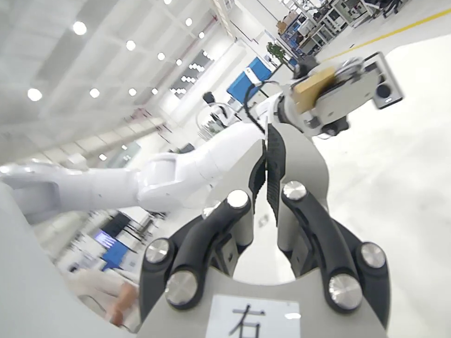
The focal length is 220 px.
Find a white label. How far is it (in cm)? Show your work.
Pixel: (243, 325)
Opposite edges: (208, 322), (299, 330)
Apparent span = sqrt((299 - 208)**2 + (330 - 322)**2) = 91 px
Physical span ~ 2.7 cm
Distance = focal length * physical span / apparent span = 220 * 2.7 / 91 = 6.5 cm
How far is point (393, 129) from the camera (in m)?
0.401
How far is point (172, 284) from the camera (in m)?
0.068
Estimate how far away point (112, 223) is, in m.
4.044
